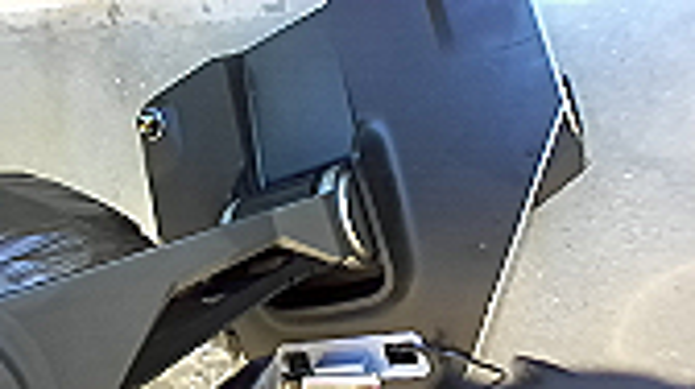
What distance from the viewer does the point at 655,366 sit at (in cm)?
63.0

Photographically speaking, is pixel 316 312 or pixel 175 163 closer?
pixel 316 312

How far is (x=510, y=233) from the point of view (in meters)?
0.405

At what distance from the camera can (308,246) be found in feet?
1.183

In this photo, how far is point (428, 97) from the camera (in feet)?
1.461

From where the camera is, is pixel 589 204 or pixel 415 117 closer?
pixel 415 117

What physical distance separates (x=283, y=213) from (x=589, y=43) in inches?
24.55

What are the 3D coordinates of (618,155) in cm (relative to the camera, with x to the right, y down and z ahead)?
(46.0, -6.7, 63.2)

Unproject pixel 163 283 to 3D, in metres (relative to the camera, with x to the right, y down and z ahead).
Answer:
(-0.100, 0.049, 0.205)

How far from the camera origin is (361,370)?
1.491ft

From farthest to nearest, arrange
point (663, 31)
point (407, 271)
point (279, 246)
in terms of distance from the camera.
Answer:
point (663, 31), point (407, 271), point (279, 246)

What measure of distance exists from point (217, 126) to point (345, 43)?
0.249 meters

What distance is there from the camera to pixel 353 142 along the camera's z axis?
1.559 feet

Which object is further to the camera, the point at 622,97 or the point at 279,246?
the point at 622,97

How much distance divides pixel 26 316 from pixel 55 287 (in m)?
0.016

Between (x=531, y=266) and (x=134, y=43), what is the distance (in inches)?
45.56

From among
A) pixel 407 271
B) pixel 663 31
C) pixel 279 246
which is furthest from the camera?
pixel 663 31

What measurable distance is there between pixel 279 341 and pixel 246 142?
12.01 inches

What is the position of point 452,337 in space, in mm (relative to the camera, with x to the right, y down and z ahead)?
(122, 164, 430)

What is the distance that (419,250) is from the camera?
0.439 metres

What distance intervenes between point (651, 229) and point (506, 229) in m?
0.400

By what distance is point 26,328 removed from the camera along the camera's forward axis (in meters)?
0.141

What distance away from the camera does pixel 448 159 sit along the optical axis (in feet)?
1.418
